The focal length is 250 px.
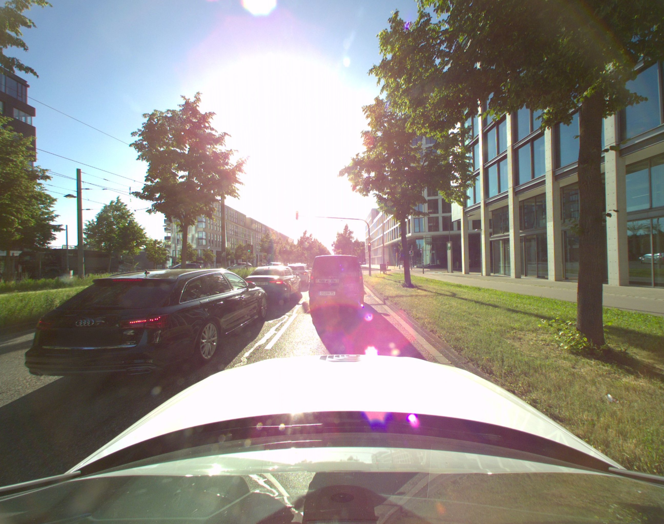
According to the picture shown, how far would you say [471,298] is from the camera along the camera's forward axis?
9.19 meters

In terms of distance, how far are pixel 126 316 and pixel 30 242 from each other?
35672mm

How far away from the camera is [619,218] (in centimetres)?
1288

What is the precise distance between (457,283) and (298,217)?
14761 mm

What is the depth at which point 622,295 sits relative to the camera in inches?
391

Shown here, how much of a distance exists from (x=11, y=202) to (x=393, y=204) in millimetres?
21394

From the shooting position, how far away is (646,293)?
10.1m

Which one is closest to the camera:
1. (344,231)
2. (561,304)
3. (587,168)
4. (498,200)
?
(587,168)

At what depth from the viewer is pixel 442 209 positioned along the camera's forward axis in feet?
157

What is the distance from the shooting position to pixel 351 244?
66.5 metres

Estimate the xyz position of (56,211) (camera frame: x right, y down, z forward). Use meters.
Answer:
(-30.69, -5.33, 27.28)

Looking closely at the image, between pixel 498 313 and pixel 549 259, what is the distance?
1473 cm

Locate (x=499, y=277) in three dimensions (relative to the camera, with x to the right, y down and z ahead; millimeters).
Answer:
(13670, 1435, 20870)

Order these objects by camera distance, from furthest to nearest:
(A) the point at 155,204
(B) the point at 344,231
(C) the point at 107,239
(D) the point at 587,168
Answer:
(B) the point at 344,231 → (C) the point at 107,239 → (A) the point at 155,204 → (D) the point at 587,168

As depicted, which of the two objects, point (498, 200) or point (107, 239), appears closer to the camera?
point (498, 200)

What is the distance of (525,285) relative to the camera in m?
14.8

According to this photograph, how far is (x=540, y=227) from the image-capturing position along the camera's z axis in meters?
20.1

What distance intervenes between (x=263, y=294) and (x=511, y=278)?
20151 millimetres

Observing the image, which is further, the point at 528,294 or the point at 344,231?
the point at 344,231

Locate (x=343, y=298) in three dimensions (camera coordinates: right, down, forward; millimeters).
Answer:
(204, 1149, 7499)

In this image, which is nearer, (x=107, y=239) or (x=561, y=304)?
(x=561, y=304)

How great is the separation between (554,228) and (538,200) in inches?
292

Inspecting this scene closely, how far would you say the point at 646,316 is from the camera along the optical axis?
6.61 meters
